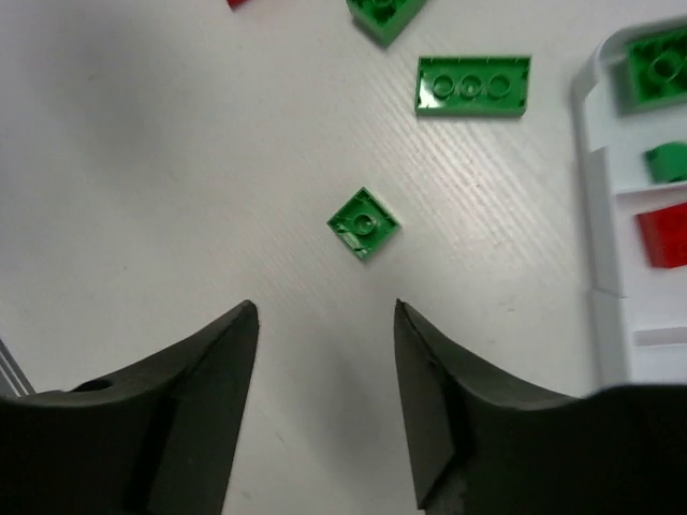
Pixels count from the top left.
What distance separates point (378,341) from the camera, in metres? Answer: 0.277
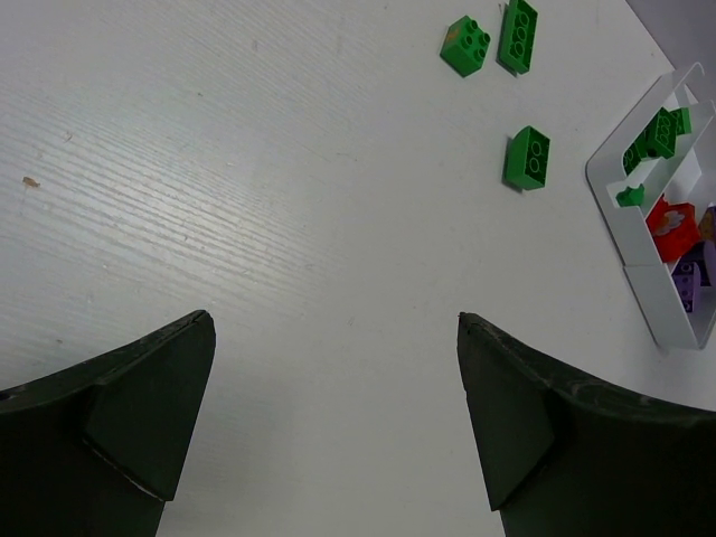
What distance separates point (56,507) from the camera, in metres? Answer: 0.073
